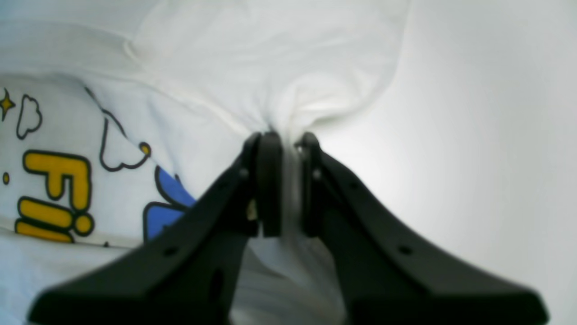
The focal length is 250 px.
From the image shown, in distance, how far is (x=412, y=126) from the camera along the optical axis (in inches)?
6.49

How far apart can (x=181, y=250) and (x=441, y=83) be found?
0.606 ft

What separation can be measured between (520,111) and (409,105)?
0.250 feet

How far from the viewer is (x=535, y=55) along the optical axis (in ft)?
0.538

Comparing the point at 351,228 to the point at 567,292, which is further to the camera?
the point at 567,292

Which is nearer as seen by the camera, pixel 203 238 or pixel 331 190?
pixel 203 238

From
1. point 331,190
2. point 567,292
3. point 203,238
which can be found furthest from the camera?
point 567,292

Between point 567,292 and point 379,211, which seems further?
point 567,292

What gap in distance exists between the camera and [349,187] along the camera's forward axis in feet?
0.275

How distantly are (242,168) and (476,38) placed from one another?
0.606 ft

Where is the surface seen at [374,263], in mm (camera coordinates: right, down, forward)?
(21, 25, 62)

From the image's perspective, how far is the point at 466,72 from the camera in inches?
6.56

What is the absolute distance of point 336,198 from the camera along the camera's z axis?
0.274 ft

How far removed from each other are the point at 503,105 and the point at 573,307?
0.142 metres

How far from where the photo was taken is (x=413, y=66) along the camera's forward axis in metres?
0.166

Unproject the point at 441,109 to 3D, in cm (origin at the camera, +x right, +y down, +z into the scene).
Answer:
(10.3, -3.6, 16.6)

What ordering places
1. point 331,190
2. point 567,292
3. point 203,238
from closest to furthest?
point 203,238
point 331,190
point 567,292

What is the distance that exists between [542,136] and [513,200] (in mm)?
46

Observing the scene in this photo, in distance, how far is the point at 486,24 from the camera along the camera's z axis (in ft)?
0.547

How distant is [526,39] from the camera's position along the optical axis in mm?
165

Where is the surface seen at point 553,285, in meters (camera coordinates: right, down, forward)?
(0.174, 0.081, 0.159)

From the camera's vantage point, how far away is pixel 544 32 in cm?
16.3

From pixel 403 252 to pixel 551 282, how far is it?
18.7 cm
